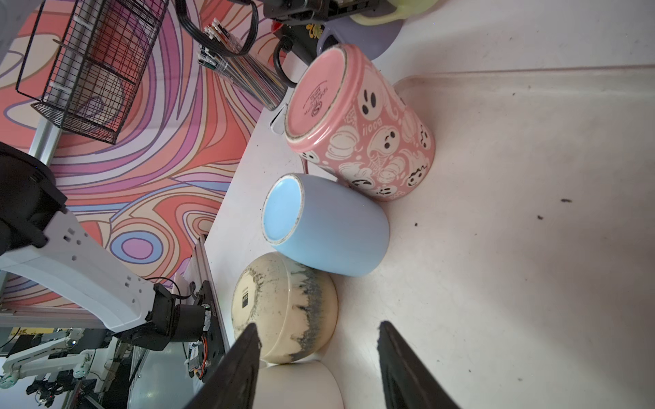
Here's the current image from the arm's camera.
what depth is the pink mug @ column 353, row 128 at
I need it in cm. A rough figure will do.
16
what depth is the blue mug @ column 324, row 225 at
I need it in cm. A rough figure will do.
18
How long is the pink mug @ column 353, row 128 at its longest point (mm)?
137
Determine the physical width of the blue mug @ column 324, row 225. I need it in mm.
71
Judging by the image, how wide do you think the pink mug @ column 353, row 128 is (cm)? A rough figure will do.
8
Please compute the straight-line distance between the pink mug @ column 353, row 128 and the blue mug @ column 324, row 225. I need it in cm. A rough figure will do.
7
